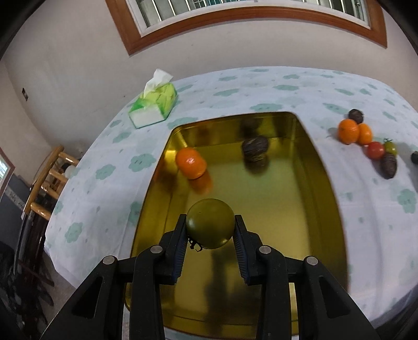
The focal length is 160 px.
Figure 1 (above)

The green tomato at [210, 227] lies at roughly 10 centimeters from the camera.
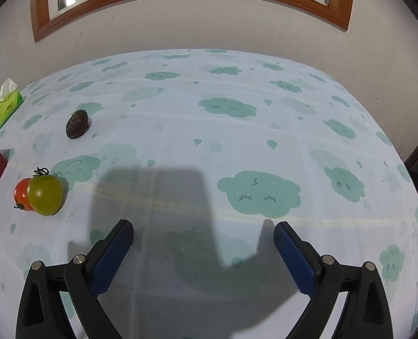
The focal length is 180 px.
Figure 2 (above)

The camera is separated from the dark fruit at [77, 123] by 15 centimeters.
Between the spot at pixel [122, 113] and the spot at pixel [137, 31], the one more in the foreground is the spot at pixel [122, 113].
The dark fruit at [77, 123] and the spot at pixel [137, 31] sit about 63 centimeters from each other.
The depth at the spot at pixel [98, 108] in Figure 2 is 21 centimeters.
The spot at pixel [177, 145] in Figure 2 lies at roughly 16 centimeters from the camera.
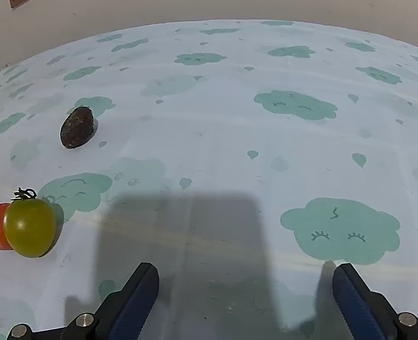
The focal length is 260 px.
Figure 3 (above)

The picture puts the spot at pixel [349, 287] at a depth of 8 centimeters.
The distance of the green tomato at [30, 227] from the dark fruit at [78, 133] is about 10 centimeters.
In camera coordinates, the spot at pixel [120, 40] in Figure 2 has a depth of 52 centimeters.
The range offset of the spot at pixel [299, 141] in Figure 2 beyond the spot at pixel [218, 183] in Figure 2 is 4 centimeters.
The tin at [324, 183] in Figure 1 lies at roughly 12 centimeters from the camera.
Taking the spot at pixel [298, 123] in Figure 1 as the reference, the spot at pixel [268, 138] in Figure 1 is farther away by 5 centimeters.
